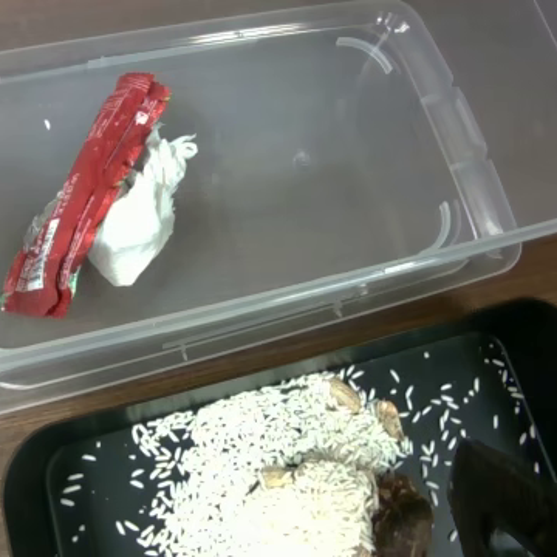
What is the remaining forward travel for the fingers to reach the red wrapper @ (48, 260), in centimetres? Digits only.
12.0

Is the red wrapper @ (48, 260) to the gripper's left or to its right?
left

